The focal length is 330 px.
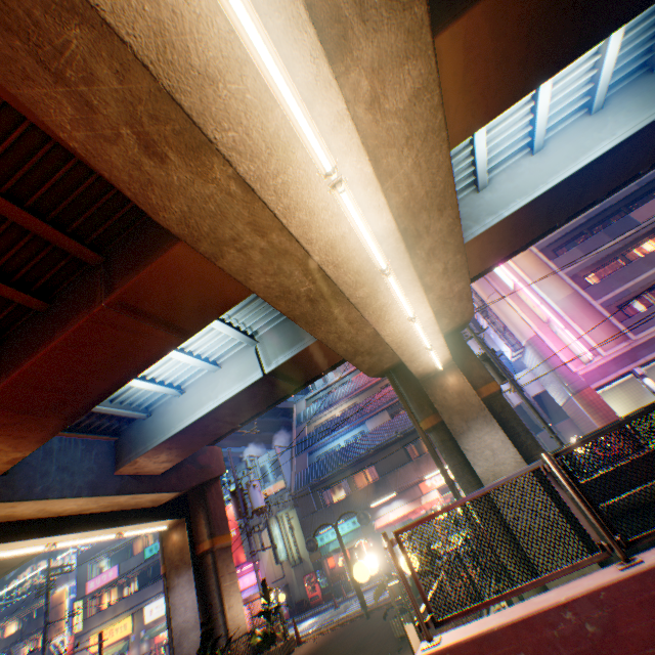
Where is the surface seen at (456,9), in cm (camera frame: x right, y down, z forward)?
(200, -490, 505)

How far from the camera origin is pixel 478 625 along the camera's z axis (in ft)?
13.1

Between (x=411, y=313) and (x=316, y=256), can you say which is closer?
(x=316, y=256)

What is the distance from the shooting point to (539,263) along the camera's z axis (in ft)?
83.8

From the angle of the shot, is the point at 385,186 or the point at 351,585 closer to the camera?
the point at 385,186

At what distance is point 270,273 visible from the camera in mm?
6309

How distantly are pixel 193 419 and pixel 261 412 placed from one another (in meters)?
5.56

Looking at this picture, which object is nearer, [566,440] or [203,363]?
[203,363]

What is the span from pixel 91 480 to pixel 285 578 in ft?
74.4

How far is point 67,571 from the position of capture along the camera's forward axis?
24188mm

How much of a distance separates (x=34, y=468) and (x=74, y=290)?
6.89 m

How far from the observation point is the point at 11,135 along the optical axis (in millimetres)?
5328

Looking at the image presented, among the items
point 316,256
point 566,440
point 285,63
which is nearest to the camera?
point 285,63

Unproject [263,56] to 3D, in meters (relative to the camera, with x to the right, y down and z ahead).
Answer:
(-0.60, -2.55, 3.09)

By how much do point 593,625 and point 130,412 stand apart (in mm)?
12971

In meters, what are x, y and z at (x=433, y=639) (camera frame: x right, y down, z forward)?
(1.35, 3.97, 4.17)

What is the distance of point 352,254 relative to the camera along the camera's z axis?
19.2 feet

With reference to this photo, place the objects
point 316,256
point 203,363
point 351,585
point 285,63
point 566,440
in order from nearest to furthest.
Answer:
point 285,63 → point 316,256 → point 203,363 → point 351,585 → point 566,440

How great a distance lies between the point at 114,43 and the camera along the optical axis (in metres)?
3.44

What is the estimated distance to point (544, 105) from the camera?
8336mm

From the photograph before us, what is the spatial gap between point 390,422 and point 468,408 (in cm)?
1502

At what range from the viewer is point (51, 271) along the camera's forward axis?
7117 mm

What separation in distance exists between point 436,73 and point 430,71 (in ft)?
0.39
